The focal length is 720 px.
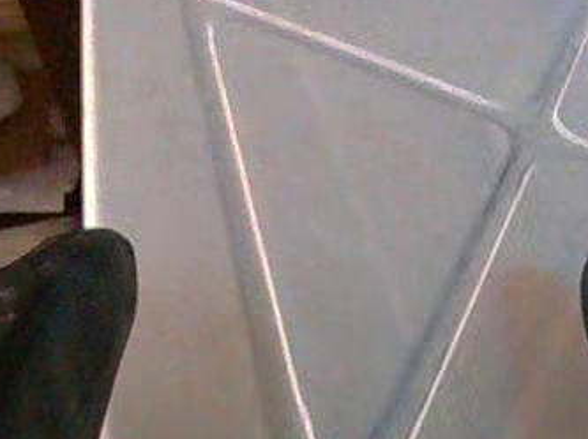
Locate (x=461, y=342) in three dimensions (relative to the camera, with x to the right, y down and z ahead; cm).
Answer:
(2.9, 2.1, 12.2)

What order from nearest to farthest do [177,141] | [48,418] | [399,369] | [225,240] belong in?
1. [48,418]
2. [399,369]
3. [225,240]
4. [177,141]

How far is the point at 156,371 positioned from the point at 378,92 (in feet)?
0.285

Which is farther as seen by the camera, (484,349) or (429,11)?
(429,11)

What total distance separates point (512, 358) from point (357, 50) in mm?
95

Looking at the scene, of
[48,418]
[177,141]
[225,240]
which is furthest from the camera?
[177,141]

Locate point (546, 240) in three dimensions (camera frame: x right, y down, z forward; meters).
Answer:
(0.049, 0.004, 0.137)

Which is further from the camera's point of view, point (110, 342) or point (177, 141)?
point (177, 141)

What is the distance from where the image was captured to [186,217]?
0.147 metres

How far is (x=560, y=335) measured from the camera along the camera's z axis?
122 mm

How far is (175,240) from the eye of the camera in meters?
0.143

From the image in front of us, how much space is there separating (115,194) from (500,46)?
0.339ft

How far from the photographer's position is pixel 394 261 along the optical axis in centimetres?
13.5

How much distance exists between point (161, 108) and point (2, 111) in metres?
0.780

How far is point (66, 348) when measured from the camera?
0.254ft

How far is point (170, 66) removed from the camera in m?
0.184

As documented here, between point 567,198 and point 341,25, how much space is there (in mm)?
80

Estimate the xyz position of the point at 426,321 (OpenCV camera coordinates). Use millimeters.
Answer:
(24, 18, 125)

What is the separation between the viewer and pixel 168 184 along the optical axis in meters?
0.154

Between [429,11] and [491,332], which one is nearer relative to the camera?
[491,332]

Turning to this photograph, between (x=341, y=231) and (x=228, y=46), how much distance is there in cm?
7.2

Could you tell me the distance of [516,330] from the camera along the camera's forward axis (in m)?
0.123

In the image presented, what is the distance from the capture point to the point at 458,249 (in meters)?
0.136
